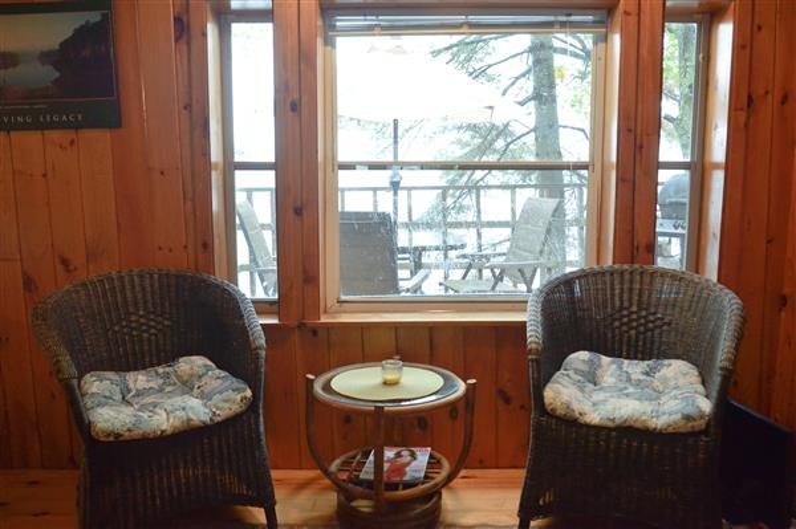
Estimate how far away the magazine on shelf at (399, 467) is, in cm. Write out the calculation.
Edge pixels: (363, 465), (427, 466)
Actual size ≈ 22.4 cm
Size in the image = sqrt((427 - 363)^2 + (466 - 465)^2) = 64 px
Focal length ≈ 660 px
Distance from the camera = focal length * actual size / size in the image = 660 * 22.4 / 64 = 231.0 cm
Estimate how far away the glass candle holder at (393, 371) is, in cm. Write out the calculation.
Edge pixels: (392, 358), (392, 385)
Actual size ≈ 9.0 cm
Size in the image = 385 - 358 = 27 px
Distance from the camera = focal length * actual size / size in the image = 660 * 9.0 / 27 = 220.0 cm
